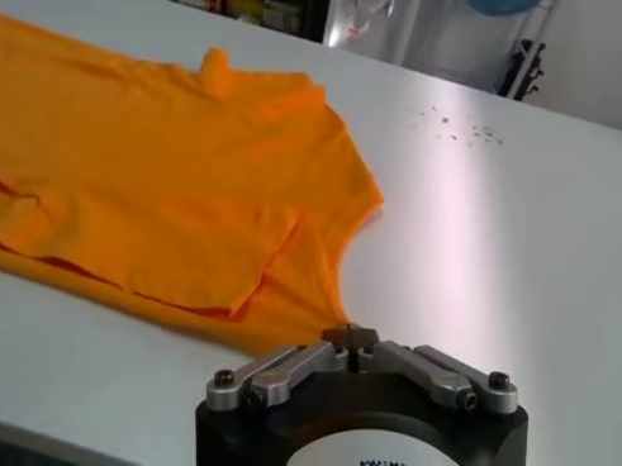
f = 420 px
Input: What is the distance between the camera and the shirt at (145, 177)? In millimeters, please.
Output: 317
Input: Is it more than 82 mm from the camera to the surface at (151, 426)? Answer yes or no.
Output: yes
Input: i need the depth for the surface at (46, 432)
In millimeters, please.
Output: 180
Input: Find the distance between the surface at (474, 38) and the camera. In millimeters, please.
Output: 1695
Input: the depth at the surface at (69, 191)? In millimeters, please.
Output: 288
